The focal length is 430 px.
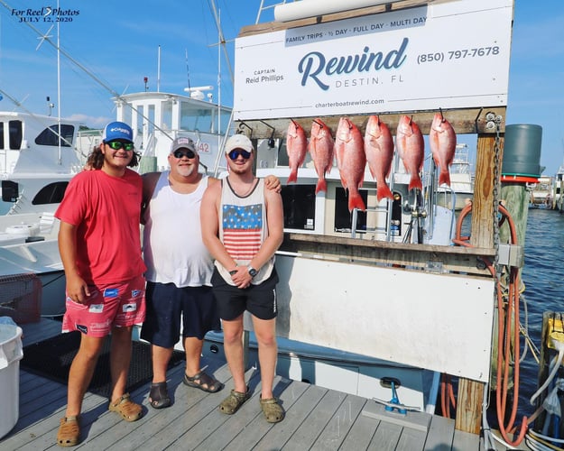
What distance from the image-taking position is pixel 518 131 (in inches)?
178

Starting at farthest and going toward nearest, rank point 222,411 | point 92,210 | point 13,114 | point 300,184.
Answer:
point 13,114 > point 300,184 > point 222,411 > point 92,210

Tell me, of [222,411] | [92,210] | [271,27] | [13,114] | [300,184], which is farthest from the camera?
[13,114]

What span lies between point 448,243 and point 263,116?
18.2 ft

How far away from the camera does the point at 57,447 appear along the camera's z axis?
89.7 inches

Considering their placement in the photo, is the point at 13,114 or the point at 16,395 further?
the point at 13,114

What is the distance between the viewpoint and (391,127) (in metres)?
2.80

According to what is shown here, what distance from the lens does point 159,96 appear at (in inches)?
459

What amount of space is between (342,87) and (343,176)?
0.66 metres

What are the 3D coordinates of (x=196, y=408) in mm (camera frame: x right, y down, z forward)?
(-550, 1173, 2736)

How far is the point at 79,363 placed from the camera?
7.64 ft

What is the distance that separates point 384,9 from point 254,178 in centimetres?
136

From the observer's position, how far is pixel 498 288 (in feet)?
8.21

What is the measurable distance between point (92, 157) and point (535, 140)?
4.32 meters

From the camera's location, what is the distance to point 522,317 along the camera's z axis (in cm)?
934

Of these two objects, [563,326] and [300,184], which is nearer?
[563,326]

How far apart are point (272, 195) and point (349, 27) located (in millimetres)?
1316

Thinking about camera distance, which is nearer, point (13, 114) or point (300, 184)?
point (300, 184)

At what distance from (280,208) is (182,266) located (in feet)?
2.31

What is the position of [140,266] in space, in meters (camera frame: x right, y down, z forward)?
(-0.83, 0.24, 2.51)

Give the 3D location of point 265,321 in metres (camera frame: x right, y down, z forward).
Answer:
(-0.10, 0.58, 2.57)

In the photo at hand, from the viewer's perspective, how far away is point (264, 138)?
11.1 ft

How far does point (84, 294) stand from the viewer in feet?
7.32
